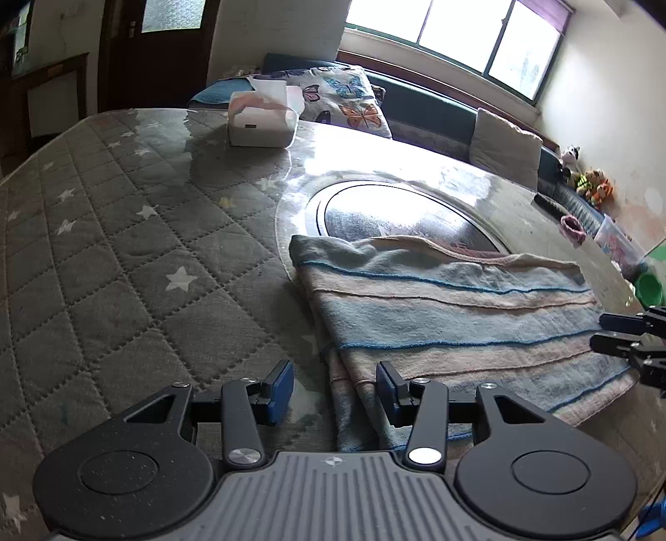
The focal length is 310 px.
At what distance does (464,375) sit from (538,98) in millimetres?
3430

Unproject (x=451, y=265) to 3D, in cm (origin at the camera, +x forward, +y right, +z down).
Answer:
(27.7, 11.0, -2.6)

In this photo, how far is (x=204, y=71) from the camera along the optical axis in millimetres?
1442

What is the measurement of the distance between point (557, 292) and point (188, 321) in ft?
1.254

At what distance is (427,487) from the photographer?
0.052 m

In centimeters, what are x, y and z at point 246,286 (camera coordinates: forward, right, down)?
(21.0, -6.2, -0.4)

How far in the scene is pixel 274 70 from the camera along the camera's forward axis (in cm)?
139.2

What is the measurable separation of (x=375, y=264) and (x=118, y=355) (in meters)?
0.193

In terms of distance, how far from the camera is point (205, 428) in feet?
0.447

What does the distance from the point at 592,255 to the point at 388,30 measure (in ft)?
8.120

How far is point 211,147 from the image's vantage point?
1.162 ft

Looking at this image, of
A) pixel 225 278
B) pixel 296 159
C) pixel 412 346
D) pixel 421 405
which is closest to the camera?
pixel 421 405

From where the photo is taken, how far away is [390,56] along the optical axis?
189.1 centimetres

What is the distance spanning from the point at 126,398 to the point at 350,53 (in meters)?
2.254

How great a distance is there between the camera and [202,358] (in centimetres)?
16.5

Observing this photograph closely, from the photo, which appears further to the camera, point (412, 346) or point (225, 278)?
point (225, 278)

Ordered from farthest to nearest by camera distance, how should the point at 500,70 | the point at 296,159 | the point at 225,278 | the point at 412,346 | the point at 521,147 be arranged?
the point at 500,70
the point at 521,147
the point at 296,159
the point at 225,278
the point at 412,346

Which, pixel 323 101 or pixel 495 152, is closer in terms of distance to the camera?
pixel 323 101

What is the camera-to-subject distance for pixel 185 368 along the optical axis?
15.7 centimetres

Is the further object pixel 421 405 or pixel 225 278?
pixel 225 278

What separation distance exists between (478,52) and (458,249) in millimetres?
2901

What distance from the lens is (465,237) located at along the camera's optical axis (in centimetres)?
35.3

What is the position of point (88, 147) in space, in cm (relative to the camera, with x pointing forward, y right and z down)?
(30.5, -36.1, -21.2)
